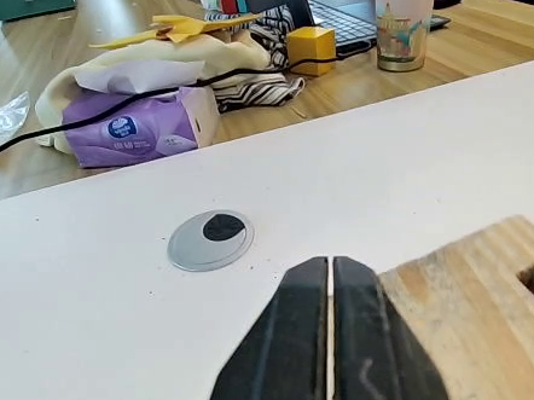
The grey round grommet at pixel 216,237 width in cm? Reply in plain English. Width-wise, the grey round grommet at pixel 216,237 comes in at 6.0 cm.
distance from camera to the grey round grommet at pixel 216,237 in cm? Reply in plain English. From the lens, the grey round grommet at pixel 216,237 is about 26.0 cm away.
